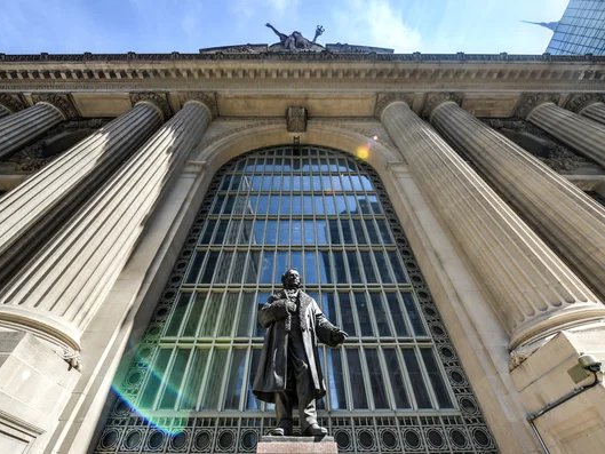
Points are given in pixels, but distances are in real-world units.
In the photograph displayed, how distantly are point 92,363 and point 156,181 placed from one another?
4768mm

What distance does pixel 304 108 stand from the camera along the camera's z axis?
14337mm

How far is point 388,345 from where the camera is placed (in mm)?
6501

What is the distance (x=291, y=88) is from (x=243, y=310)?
10776 millimetres

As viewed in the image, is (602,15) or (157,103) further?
(602,15)

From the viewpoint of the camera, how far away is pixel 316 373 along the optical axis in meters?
3.57

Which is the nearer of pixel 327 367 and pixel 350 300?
pixel 327 367

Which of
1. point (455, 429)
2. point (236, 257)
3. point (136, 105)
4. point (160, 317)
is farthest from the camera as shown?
point (136, 105)

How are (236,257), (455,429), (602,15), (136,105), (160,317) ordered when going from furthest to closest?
1. (602,15)
2. (136,105)
3. (236,257)
4. (160,317)
5. (455,429)

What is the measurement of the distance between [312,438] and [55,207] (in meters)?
7.96

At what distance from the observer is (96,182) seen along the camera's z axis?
29.0 ft

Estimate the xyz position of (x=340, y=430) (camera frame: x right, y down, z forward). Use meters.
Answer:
(0.62, 3.34, 5.13)

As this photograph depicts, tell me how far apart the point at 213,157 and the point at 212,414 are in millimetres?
8832

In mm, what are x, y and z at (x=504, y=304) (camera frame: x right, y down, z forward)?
(3584, 1376, 5583)

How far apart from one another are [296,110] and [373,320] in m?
10.2

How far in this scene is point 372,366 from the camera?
20.2ft

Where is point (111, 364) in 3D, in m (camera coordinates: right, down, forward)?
(-3.23, 2.32, 5.24)

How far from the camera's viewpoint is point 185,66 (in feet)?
44.7

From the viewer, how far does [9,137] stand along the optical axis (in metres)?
10.5

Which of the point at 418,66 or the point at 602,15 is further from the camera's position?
the point at 602,15

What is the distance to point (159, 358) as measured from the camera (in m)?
6.22

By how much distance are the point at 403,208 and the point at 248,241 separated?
186 inches

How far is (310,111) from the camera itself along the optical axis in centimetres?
1459
